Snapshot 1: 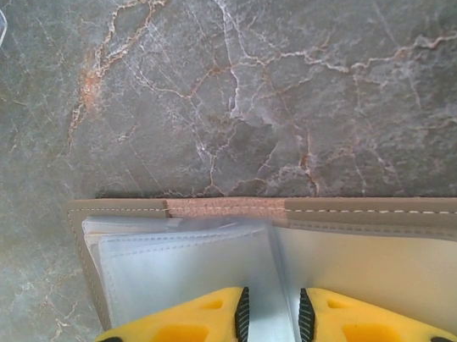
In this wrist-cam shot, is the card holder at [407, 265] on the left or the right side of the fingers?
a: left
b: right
b
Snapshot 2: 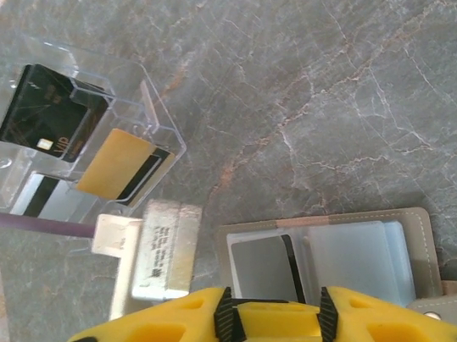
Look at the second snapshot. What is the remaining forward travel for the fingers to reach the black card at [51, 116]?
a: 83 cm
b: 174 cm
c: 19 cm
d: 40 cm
c
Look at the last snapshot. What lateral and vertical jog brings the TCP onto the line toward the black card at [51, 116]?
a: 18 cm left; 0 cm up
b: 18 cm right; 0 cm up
a
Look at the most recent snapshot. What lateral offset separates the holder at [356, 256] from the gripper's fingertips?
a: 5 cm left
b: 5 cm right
b
